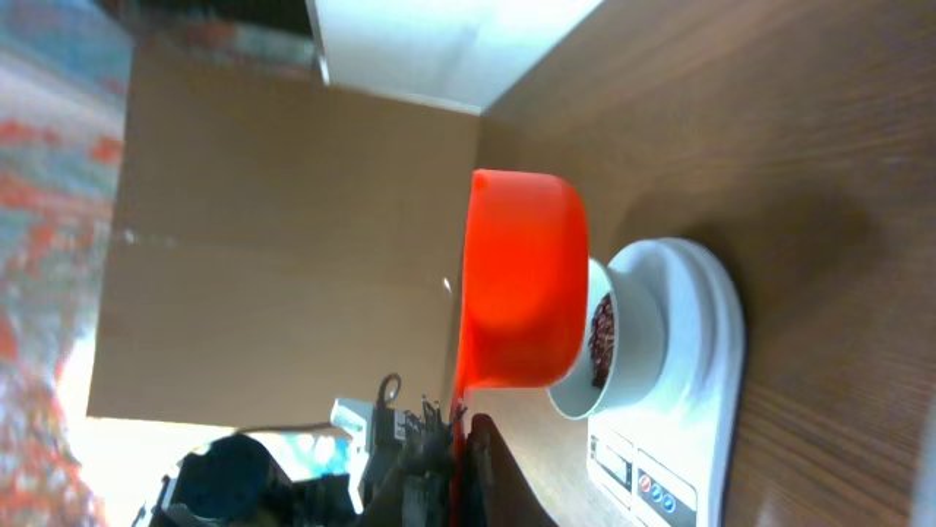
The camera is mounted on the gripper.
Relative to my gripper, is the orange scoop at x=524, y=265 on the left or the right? right
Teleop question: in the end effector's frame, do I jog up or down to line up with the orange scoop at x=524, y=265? up
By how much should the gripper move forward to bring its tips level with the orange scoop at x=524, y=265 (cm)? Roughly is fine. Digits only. 2
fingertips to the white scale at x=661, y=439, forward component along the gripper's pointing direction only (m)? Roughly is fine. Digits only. 0.19
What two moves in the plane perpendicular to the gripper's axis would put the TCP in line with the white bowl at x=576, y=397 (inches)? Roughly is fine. 4 to the right and 7 down
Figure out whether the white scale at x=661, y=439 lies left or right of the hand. right
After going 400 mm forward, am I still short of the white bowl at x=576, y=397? Nope.
